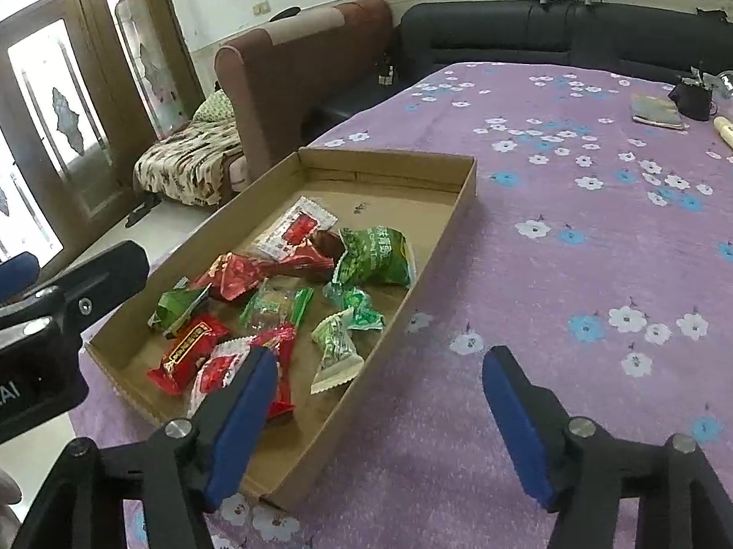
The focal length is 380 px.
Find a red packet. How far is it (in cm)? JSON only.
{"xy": [194, 345], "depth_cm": 22.4}
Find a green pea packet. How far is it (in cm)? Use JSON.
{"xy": [353, 298], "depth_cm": 23.1}
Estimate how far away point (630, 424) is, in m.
0.15
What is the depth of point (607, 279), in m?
0.23
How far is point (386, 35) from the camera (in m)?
1.69
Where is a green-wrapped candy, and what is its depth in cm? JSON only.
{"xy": [377, 254], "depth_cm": 24.4}
